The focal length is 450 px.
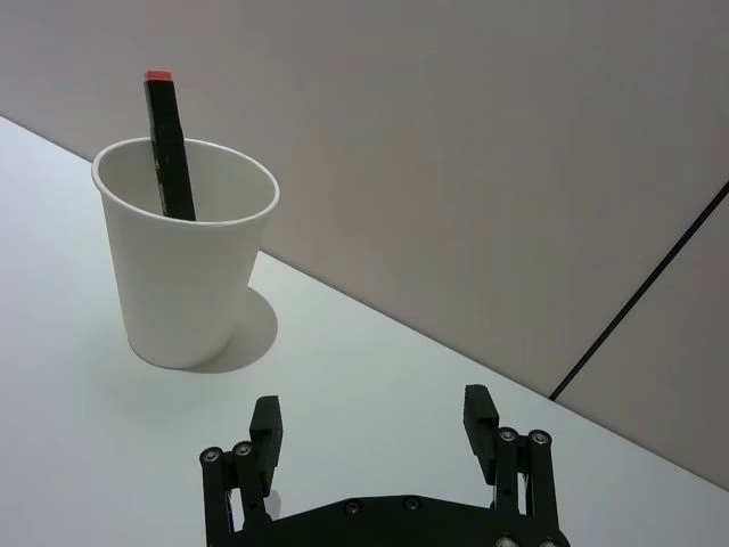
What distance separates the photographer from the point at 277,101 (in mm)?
313

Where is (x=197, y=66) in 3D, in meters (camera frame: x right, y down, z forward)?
(-0.120, -0.152, 0.325)

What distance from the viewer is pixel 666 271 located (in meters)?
0.258

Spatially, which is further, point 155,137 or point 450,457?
point 450,457

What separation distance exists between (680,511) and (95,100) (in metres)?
0.532

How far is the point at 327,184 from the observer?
32.5 centimetres

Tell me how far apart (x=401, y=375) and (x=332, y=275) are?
9.9 cm

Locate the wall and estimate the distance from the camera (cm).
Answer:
[638, 290], 26.9 cm

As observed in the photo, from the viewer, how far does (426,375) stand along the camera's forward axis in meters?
0.315

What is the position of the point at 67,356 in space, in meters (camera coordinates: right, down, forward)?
(-0.168, 0.047, 0.254)

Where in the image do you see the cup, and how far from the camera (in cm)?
(188, 256), 20.6 cm

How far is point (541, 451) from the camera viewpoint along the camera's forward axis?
141 millimetres

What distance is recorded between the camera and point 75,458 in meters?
0.215

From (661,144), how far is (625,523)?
0.220 metres

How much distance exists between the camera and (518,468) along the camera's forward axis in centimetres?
14.2

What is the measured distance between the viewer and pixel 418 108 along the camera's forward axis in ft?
0.904

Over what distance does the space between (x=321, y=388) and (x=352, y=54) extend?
209 millimetres

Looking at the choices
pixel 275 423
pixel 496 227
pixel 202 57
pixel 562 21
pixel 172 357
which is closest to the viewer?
pixel 275 423

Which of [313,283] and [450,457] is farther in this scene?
[313,283]
